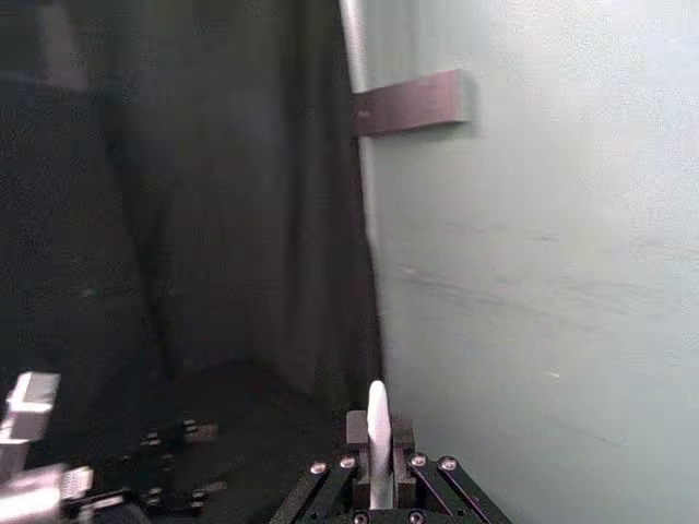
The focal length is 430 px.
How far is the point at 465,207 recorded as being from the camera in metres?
0.809

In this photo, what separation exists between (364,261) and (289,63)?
45.0 cm

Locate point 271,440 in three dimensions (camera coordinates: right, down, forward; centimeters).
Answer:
(-12.3, 28.4, 68.2)

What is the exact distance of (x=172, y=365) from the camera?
3.029 ft

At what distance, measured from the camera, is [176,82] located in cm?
80.6

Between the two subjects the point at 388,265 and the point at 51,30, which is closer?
the point at 51,30

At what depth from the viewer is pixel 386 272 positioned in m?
1.009

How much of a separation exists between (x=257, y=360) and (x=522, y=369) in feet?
1.896

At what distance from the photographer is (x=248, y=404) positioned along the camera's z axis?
796 millimetres

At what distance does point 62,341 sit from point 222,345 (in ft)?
1.002

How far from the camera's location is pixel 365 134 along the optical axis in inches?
36.09

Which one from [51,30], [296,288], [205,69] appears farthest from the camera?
[296,288]

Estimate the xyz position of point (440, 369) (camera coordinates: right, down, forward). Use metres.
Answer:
(0.201, 0.234, 0.941)

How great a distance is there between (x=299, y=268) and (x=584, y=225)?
23.04 inches

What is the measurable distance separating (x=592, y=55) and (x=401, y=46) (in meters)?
0.362

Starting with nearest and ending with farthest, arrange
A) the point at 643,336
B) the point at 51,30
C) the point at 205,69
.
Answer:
1. the point at 643,336
2. the point at 51,30
3. the point at 205,69

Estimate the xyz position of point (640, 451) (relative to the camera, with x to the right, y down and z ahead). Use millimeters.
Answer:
(453, 294, 662)

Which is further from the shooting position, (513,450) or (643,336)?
(513,450)

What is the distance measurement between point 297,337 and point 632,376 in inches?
26.37

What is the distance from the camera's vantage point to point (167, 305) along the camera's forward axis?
0.891 meters

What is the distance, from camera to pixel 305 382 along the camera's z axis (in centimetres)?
105.0

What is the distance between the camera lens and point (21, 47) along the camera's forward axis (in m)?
0.679
